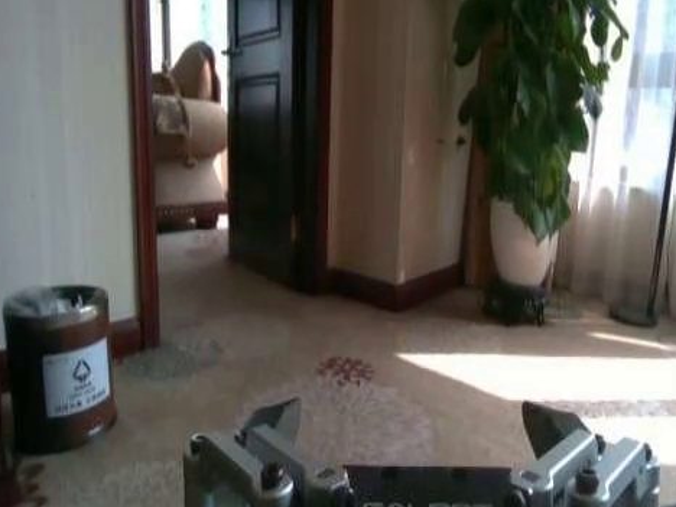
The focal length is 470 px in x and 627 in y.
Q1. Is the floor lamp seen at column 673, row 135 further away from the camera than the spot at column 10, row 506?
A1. yes

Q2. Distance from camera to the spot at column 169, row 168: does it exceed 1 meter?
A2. yes

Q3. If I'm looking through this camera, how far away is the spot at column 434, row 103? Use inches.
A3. Somewhere near 86.6 inches.

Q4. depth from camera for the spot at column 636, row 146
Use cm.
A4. Approximately 223.6 centimeters.

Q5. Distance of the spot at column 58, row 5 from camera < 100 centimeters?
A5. no

